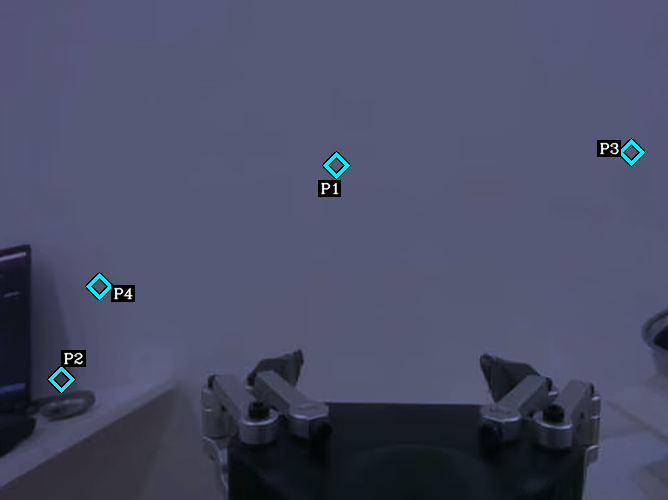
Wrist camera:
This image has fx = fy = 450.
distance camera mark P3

around 58.3 centimetres

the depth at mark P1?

around 66.3 centimetres

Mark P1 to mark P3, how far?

around 41.7 centimetres

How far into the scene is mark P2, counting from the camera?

around 75.1 centimetres

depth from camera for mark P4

around 73.6 centimetres

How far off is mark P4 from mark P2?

around 16.5 centimetres

